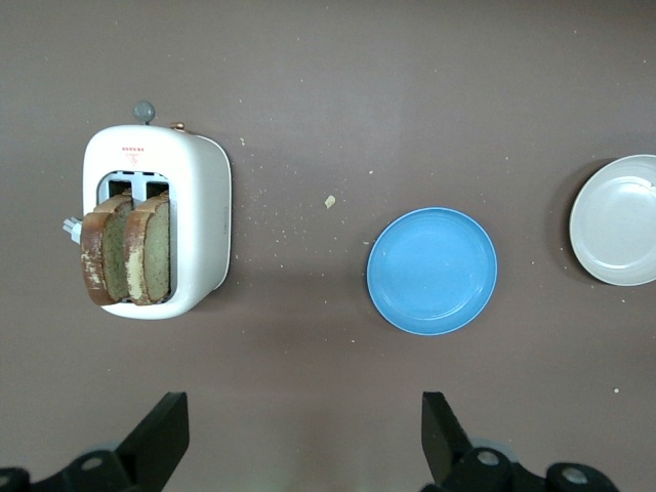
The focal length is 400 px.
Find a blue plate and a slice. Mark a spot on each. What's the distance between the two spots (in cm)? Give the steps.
Blue plate: at (432, 269), depth ~ 61.6 cm
Slice: at (147, 228), depth ~ 38.0 cm
Offset in the image plane ~ 33.7 cm
Depth offset = 61.6 - 38.0 = 23.6 cm
Distance = sqrt(offset in the image plane**2 + depth offset**2) = sqrt(33.7**2 + 23.6**2) = 41.1 cm
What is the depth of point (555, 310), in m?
0.64
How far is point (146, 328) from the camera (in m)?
0.63
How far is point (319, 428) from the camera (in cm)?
66.7
